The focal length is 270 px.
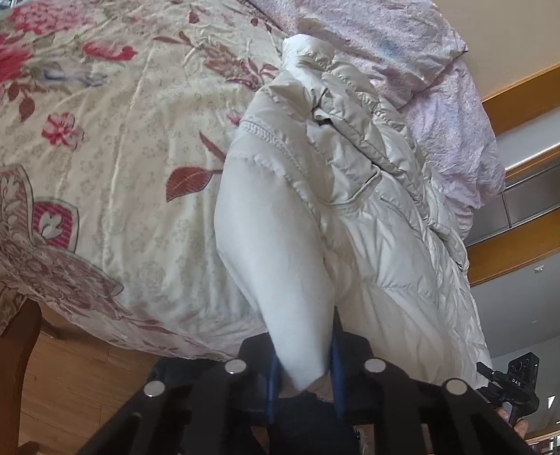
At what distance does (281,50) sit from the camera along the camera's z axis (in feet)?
1.20

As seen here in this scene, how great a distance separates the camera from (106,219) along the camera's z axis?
11.0 cm

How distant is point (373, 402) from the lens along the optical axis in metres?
0.06

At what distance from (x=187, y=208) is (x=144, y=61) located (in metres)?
0.13

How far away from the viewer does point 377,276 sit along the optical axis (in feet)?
0.65

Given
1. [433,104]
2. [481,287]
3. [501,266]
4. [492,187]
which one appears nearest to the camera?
[433,104]

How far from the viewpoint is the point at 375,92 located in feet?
1.12

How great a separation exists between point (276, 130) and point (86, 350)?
753mm

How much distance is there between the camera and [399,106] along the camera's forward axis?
54.6 centimetres

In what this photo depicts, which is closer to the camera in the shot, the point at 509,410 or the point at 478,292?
the point at 509,410

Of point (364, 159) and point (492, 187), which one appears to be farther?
point (492, 187)

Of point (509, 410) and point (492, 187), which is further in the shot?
point (492, 187)

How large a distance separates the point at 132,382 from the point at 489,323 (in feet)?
10.98

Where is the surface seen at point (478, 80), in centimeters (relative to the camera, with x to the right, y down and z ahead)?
(58.5, -47.4, 56.1)

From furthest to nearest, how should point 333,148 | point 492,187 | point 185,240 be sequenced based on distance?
point 492,187
point 333,148
point 185,240

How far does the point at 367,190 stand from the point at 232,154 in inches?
5.74

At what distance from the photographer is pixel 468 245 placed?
166.5 cm

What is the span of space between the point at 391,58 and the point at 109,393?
3.527 ft

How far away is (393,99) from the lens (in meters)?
0.52

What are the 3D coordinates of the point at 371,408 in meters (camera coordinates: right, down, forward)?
(0.025, 0.051, 0.060)

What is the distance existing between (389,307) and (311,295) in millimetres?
108

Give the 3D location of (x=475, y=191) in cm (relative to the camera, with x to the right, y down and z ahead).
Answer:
(62.8, -13.0, 69.8)

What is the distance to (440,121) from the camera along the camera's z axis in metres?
0.57
